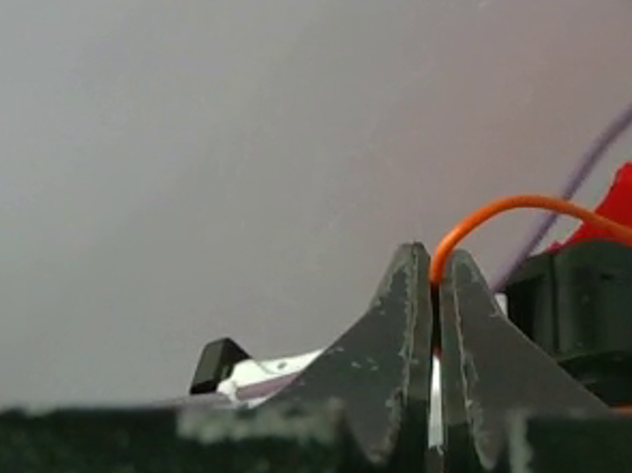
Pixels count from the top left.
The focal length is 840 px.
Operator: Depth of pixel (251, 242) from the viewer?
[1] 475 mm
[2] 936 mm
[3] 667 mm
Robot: [2]
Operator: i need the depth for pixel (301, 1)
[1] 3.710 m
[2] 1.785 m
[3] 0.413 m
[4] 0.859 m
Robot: [4]
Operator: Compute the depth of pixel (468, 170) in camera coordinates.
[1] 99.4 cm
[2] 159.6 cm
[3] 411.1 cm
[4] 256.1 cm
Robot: [1]
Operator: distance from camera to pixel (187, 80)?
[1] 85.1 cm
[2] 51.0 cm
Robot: [1]
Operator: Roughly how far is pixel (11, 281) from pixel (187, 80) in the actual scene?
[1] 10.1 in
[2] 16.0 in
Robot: [1]
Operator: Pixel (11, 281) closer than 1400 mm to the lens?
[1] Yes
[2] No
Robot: [1]
